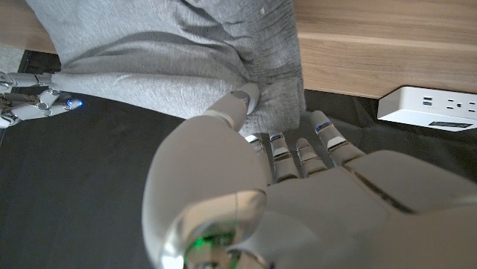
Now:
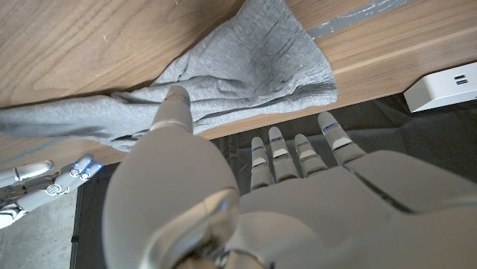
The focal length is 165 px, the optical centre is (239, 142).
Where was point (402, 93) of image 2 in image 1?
[378, 100]
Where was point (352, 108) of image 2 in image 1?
[333, 96]
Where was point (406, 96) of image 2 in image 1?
[380, 103]
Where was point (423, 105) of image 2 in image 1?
[389, 114]
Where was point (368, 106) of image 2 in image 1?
[347, 100]
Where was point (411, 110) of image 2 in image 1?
[378, 117]
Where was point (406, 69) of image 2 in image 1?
[393, 70]
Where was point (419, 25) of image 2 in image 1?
[428, 13]
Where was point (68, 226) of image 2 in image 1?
out of view
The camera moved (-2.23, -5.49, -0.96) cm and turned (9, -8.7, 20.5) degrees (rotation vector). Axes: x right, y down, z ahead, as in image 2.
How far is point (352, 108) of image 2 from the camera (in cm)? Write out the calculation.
In image 1: (333, 96)
Lens distortion: small
With the camera's turn undone = (333, 96) rotated by (-9, 8.7, -20.5) degrees = (344, 84)
Disparity in y = 84 - 108 = -24 px
Pixels from centre = 84 - 142 = -58 px
Depth = (focal length · move down - pixels from centre · move ahead) / disparity = (165 · (-5.49) - (-58) · (-0.96)) / (-24) = (-905.85 - 55.68) / (-24) = -961.53 / (-24) = 40.1 cm
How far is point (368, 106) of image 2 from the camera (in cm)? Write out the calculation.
In image 1: (347, 100)
Lens distortion: small
With the camera's turn undone = (347, 100) rotated by (-9, 8.7, -20.5) degrees = (361, 82)
Disparity in y = 82 - 106 = -24 px
Pixels from centre = 82 - 142 = -60 px
Depth = (focal length · move down - pixels from centre · move ahead) / disparity = (165 · (-5.49) - (-60) · (-0.96)) / (-24) = (-905.85 - 57.6) / (-24) = -963.45 / (-24) = 40.1 cm
